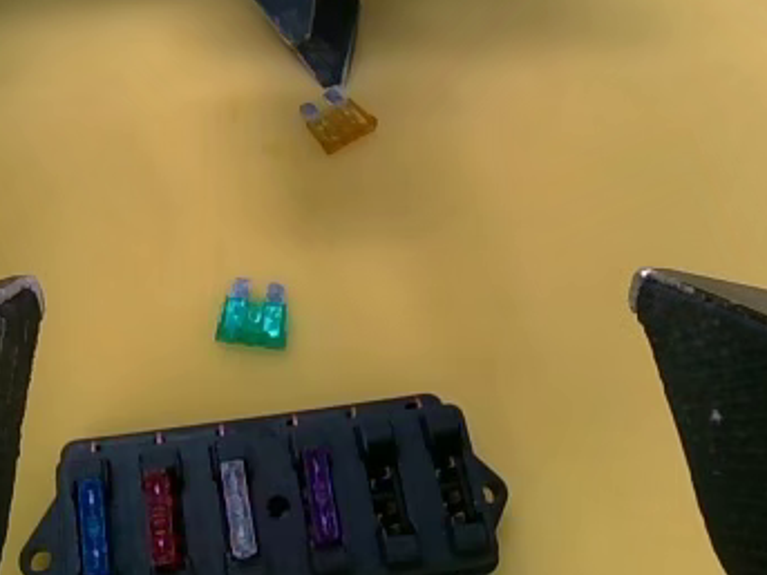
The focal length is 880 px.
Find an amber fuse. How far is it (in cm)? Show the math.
Pixel: (343, 121)
Edges: (312, 133), (360, 105)
Size in the image = sqrt((360 - 312)**2 + (133 - 105)**2) = 56 px
Actual size ~ 1.8 cm
Depth = focal length * actual size / size in the image = 880 * 1.8 / 56 = 28.3 cm
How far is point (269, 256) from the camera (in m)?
0.244
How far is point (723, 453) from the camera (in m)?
0.087
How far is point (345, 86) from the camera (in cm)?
27.6
